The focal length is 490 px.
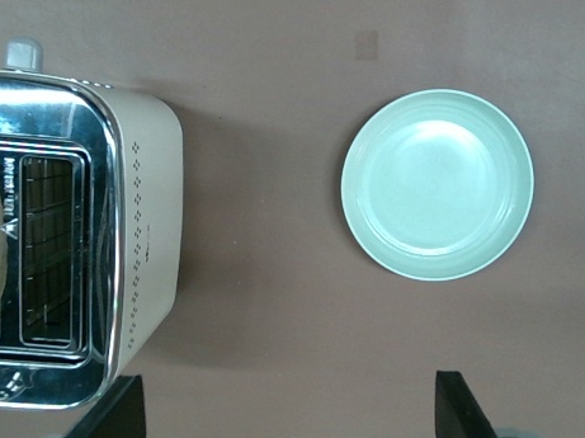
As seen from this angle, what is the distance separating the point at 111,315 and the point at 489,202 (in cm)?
37.9

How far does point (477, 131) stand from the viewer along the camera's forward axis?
1.622ft

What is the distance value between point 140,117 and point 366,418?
41.3 centimetres

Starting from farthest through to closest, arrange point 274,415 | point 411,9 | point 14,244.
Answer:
point 274,415 → point 411,9 → point 14,244

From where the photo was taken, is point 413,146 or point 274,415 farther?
point 274,415

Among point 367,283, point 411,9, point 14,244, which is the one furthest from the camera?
point 367,283

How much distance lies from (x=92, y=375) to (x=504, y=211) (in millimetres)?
413

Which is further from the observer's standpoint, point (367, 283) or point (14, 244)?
point (367, 283)

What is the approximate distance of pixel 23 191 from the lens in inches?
14.07

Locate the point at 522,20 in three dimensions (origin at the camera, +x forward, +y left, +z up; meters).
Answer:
(0.483, -0.237, 0.205)

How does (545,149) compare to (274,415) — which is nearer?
(545,149)

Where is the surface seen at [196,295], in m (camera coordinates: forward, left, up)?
(0.554, 0.106, -0.084)

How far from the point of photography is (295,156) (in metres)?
0.52

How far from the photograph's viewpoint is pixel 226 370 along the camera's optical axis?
570 millimetres

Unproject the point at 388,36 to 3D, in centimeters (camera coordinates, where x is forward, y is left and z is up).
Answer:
(49.3, -9.9, 18.8)

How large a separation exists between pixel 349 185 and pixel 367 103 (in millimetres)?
89

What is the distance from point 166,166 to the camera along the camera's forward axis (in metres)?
0.45

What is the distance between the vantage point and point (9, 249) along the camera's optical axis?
364mm

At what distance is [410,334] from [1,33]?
537mm

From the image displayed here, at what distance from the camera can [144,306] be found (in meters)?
0.43

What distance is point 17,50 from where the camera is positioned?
39.2 centimetres

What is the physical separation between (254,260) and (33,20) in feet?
1.10

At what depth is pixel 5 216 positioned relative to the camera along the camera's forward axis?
0.36 meters
